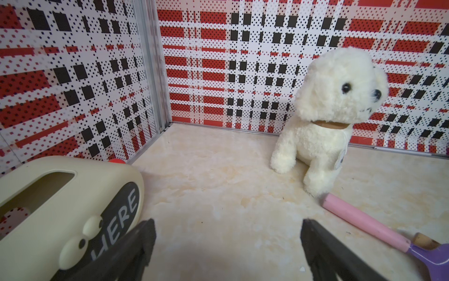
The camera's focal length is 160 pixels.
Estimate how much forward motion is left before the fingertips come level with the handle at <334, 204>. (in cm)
Close to 11.8 cm.

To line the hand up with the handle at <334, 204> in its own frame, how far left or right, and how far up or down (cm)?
Shift 17.2 cm right and 11.3 cm down.

